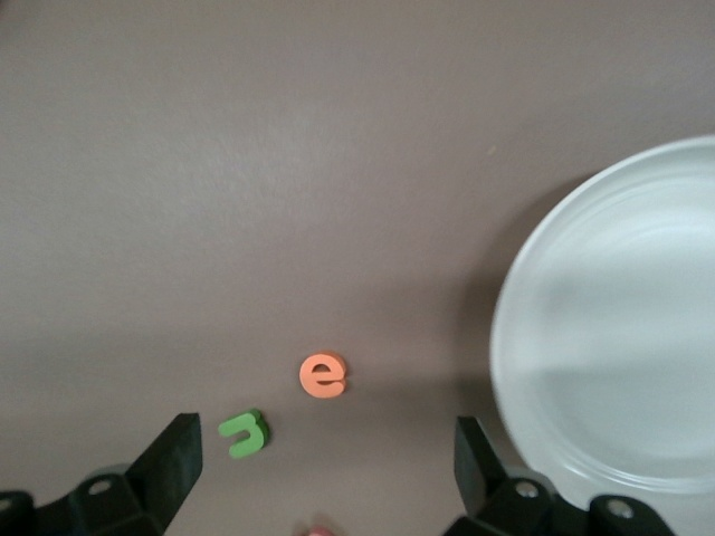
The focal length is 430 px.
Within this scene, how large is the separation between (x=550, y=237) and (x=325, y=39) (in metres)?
0.156

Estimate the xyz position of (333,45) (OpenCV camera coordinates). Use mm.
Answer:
(-14, -121, 231)

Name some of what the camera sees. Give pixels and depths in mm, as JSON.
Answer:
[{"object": "beige plate", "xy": [603, 335], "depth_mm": 223}]

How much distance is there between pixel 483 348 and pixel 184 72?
0.227m

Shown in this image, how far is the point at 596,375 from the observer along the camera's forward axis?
8.91 inches

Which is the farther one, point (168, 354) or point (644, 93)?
point (168, 354)

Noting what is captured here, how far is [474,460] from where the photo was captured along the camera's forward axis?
12.1 cm

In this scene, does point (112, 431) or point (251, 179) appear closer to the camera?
point (251, 179)

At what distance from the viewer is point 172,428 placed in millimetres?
136

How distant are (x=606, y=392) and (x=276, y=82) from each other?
0.799 feet

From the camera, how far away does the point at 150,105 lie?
24.6 centimetres

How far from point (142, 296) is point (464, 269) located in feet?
0.617

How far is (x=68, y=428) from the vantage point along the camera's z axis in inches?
10.63

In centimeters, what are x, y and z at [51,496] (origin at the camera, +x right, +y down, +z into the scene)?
(-19.9, 14.6, 27.6)

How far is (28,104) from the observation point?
25.4cm

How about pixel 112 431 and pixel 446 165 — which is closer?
pixel 446 165

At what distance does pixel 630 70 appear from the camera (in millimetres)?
216

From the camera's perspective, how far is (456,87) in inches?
8.90
